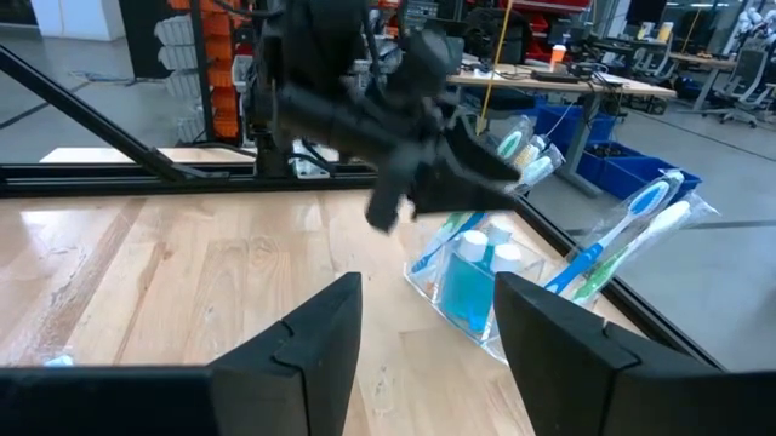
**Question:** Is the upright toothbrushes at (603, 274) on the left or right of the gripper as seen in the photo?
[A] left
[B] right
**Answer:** [B]

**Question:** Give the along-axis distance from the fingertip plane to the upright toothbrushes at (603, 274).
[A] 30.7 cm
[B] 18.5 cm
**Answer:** [B]

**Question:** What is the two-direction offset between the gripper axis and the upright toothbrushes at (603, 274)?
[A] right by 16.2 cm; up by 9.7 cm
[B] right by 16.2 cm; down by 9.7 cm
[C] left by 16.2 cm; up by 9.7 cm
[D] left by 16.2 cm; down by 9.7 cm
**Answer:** [B]

